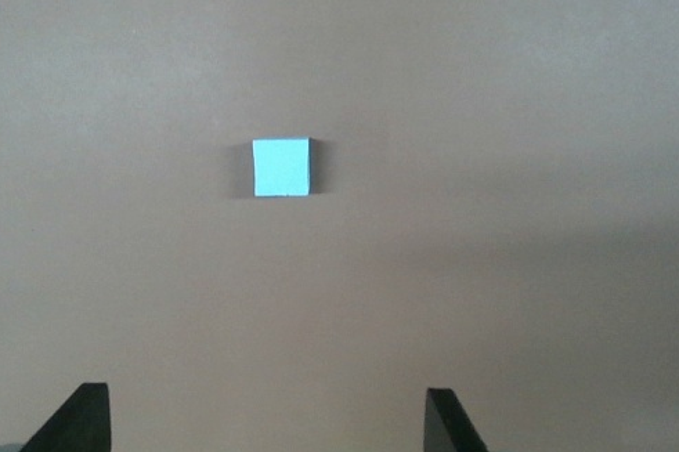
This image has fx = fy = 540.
Q1. How far does the TCP still need to travel forward to reach the level of the blue block at <280, 166>? Answer in a sentence.
A1. Projected onto the approach axis, the distance from the fingertips to the blue block at <280, 166> comes to 42.0 centimetres.

